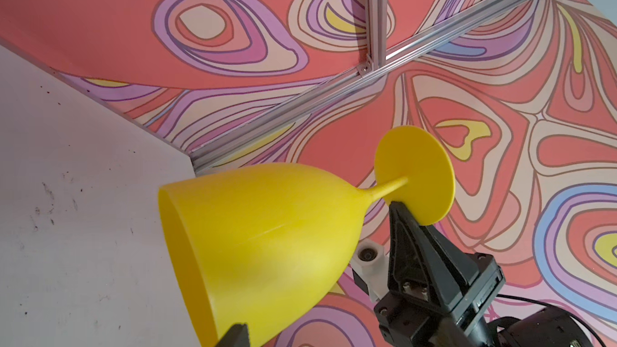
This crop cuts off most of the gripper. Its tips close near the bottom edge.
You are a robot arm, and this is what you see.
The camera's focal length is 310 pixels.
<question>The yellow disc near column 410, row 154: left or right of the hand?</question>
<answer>Right</answer>
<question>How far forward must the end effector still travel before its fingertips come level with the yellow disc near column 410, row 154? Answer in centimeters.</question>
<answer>14.9 cm</answer>
